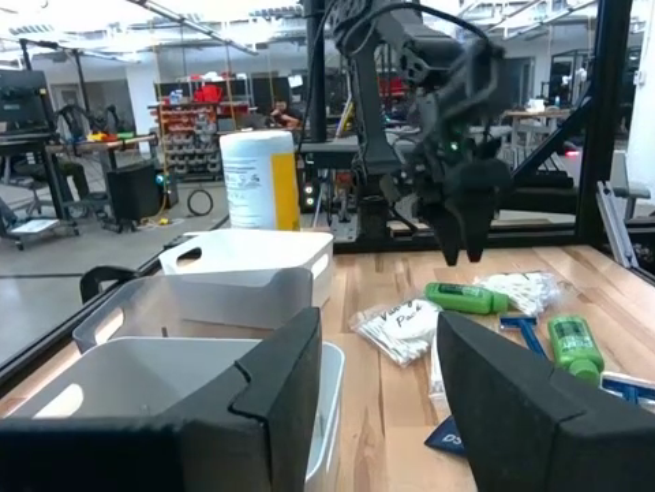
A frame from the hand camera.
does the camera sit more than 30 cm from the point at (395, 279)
yes
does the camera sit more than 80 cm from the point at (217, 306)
no
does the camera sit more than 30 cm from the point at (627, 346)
yes
